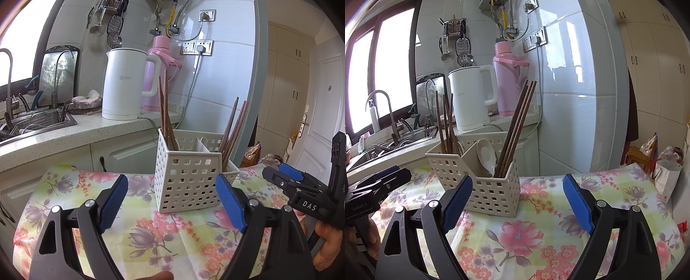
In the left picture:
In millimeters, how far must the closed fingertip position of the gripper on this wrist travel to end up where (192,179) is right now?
87

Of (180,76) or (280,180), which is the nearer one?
(280,180)

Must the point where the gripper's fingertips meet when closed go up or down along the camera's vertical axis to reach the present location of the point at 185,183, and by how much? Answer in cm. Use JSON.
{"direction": "down", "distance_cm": 3.2}

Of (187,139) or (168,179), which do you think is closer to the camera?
(168,179)

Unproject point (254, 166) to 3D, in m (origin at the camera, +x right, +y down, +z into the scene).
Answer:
(0.355, 0.107, 0.482)

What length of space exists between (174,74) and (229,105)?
0.991 feet

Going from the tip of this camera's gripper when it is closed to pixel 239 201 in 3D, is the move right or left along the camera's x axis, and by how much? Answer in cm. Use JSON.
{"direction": "right", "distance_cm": 4.4}

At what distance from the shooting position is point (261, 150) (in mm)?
1948

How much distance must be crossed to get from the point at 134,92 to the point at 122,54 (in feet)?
0.472

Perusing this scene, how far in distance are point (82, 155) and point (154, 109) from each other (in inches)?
15.54

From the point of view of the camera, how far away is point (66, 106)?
1.141ft

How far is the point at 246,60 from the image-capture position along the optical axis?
0.416m

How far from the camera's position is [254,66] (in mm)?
423

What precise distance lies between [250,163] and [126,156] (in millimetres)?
1638

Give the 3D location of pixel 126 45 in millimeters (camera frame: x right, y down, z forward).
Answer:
(-273, -587, 617)

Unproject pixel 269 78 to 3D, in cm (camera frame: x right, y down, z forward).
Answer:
(162.0, -104.4, 157.3)

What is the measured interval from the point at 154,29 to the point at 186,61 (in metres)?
0.340

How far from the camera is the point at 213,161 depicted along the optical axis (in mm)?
198

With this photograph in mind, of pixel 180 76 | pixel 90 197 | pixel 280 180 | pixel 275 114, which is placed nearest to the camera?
pixel 280 180

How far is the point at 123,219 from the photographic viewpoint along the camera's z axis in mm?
205

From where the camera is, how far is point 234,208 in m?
0.072

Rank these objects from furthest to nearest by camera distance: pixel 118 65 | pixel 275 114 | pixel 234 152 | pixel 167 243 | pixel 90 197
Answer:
pixel 275 114 → pixel 234 152 → pixel 118 65 → pixel 90 197 → pixel 167 243

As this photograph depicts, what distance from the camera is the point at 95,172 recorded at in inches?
11.88

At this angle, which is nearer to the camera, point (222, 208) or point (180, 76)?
point (222, 208)

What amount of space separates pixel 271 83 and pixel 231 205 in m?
2.420

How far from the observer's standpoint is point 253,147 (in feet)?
5.329

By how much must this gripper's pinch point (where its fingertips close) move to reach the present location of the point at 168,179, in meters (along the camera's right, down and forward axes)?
(-0.005, 0.022, 0.064)
